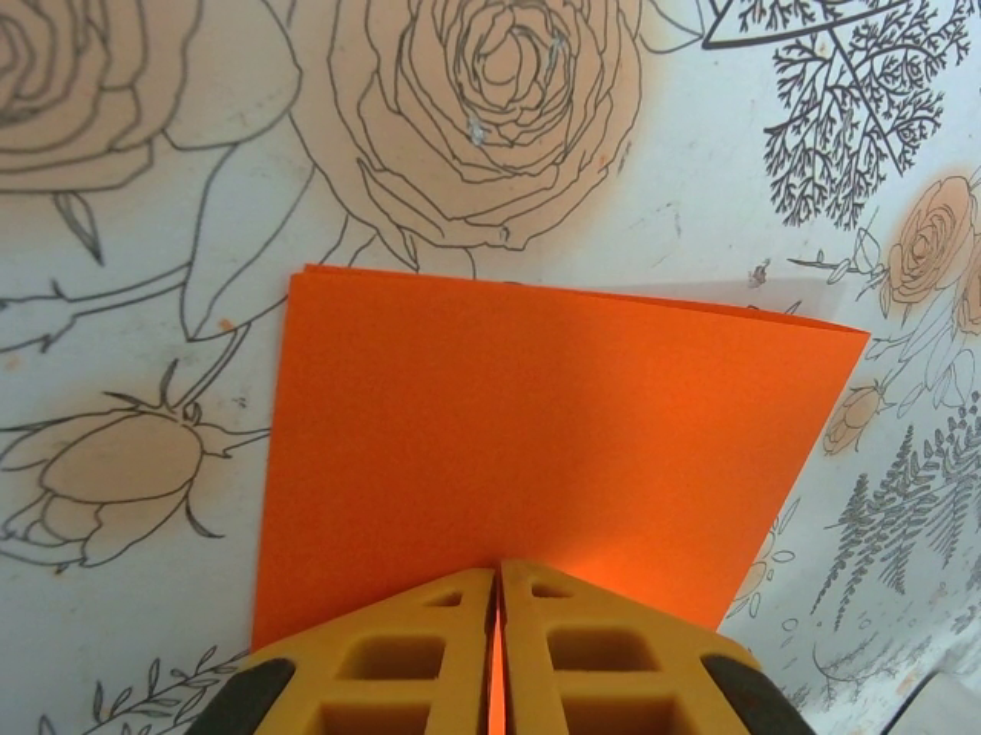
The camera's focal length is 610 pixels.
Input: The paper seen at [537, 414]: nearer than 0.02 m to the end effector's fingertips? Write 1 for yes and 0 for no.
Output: 0
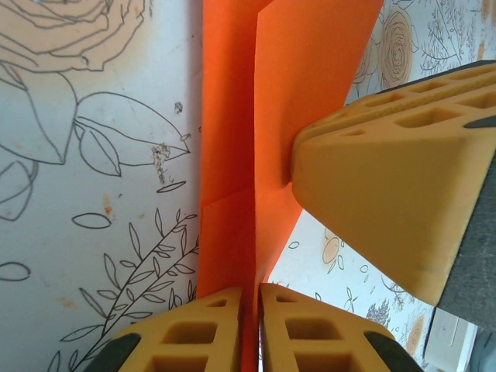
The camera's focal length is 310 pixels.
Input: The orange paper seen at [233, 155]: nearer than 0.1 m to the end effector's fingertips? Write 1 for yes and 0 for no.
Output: 1
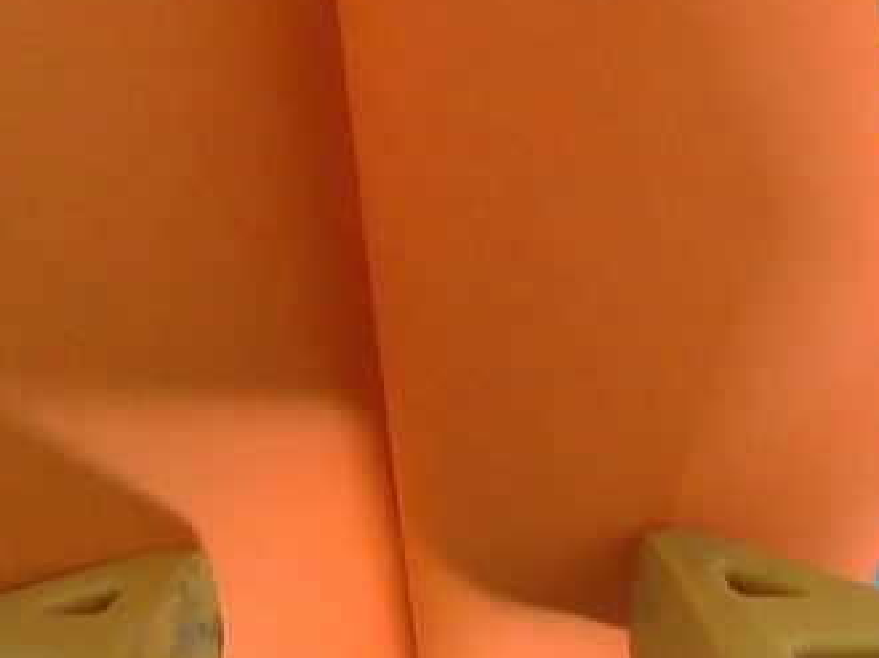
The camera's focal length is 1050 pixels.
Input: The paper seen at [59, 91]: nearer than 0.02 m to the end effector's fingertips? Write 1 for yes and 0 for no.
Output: 0
